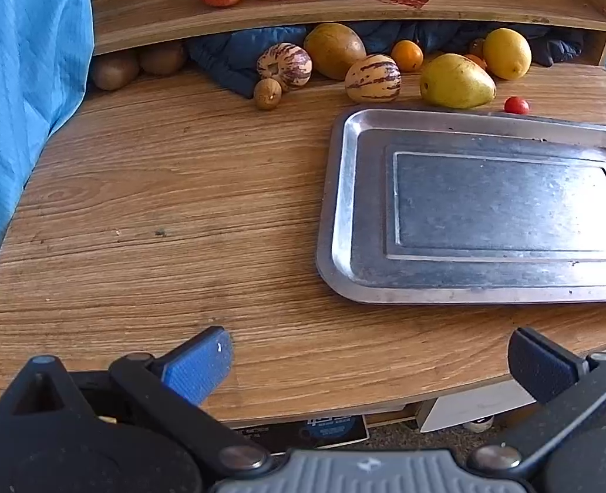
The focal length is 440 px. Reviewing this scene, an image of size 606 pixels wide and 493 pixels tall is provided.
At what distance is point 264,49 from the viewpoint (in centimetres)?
41.1

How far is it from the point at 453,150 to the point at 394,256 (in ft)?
0.417

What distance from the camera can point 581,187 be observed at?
0.315 m

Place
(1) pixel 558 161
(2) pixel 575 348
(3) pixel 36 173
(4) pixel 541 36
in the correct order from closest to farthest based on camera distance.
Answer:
(2) pixel 575 348, (1) pixel 558 161, (3) pixel 36 173, (4) pixel 541 36

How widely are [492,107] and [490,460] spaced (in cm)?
41.1

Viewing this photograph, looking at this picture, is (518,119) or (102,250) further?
(518,119)

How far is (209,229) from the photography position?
31.7 centimetres

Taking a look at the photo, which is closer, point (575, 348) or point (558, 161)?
point (575, 348)

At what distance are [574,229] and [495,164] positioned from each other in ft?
0.292

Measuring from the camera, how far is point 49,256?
30.9 cm

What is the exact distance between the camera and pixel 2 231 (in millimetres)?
335

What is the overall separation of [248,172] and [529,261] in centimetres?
22.9

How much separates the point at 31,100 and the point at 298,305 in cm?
35.1

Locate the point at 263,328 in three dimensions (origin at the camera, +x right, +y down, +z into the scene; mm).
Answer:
(-25, 50, 264)

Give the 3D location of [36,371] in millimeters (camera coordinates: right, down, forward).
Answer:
(-64, 29, 85)

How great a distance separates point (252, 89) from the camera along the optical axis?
416 millimetres

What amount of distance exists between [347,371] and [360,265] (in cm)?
7.6

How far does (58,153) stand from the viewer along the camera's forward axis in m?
0.392

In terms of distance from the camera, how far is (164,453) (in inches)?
2.47

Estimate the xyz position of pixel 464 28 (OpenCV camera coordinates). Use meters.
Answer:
(0.183, -0.257, 0.440)

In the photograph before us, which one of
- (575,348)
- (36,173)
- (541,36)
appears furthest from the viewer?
(541,36)

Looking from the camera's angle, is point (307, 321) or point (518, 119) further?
point (518, 119)

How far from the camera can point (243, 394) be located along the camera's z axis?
239 millimetres
